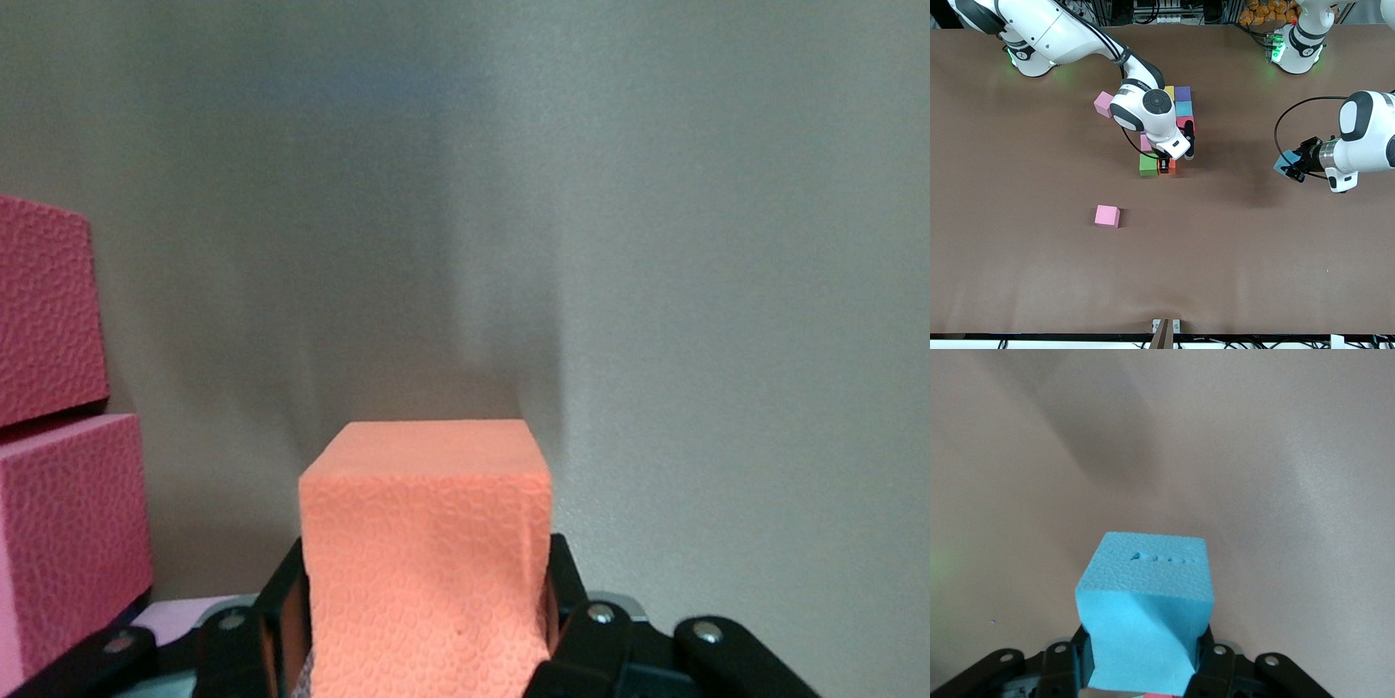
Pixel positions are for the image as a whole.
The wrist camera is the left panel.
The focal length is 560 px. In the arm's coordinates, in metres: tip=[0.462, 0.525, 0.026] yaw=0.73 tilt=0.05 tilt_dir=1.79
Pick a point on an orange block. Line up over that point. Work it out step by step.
Orange block: pixel (424, 553)
Where the gripper would land: (431, 556)
Offset right in the picture ≈ 0.000 m
Offset up in the picture ≈ 0.016 m
Picture right, in the arm's axes = (cos(yaw), sin(yaw)) = (cos(0.73), sin(0.73)) = (0.745, 0.667)
Picture up, in the arm's axes = (-sin(yaw), cos(yaw)) = (-0.667, 0.745)
Move = offset right × picture right + offset up × picture up = 0.000 × (0.745, 0.667) + 0.016 × (-0.667, 0.745) = (-0.011, 0.012) m
New position = tip + move = (0.462, 0.525) + (-0.011, 0.012) = (0.451, 0.537) m
Length of the move = √((-0.011)² + 0.012²) = 0.016 m
Lined up before moving (within 0.02 m)? 0.016 < 0.02, so yes
